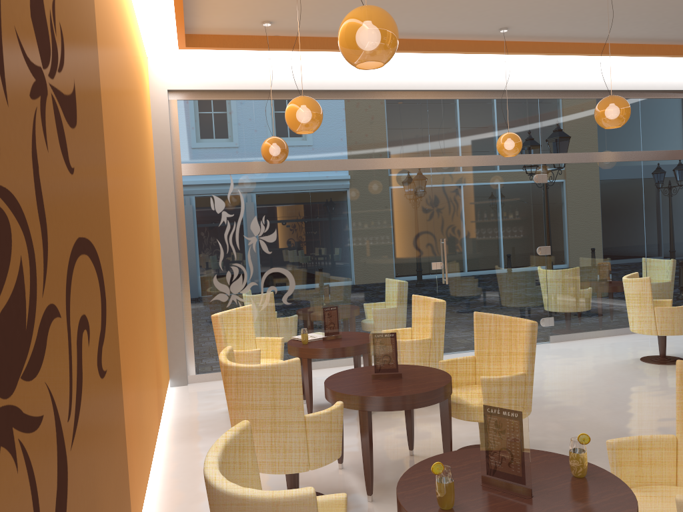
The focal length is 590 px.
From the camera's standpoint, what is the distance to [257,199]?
728 cm

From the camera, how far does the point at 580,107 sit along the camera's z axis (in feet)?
27.3

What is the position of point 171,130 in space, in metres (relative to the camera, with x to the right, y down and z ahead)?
(-2.01, -1.49, 7.02)

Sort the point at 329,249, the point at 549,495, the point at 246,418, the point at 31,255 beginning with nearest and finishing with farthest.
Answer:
the point at 31,255 → the point at 549,495 → the point at 246,418 → the point at 329,249

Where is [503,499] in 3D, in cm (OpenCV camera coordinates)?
(59, 90, 217)

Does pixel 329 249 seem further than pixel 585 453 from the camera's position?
Yes

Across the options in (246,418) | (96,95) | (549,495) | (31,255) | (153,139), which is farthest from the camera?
(153,139)

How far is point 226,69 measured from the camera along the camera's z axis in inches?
279

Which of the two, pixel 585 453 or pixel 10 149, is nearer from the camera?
pixel 10 149

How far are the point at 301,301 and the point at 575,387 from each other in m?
3.30

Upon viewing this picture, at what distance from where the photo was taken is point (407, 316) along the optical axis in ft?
25.5

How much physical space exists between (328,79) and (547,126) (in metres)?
3.15

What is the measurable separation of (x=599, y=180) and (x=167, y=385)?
6408 mm

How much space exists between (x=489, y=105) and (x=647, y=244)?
317cm

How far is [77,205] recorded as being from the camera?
86.9 inches

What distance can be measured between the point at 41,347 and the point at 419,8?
18.5 ft

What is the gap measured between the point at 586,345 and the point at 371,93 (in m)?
4.42

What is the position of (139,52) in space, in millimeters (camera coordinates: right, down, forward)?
(-1946, -1958, 5685)

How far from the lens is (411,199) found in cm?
775

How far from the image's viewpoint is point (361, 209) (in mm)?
7597

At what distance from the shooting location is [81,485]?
6.47ft

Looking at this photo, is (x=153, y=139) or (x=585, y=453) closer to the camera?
(x=585, y=453)

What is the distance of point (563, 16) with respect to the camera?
6676mm
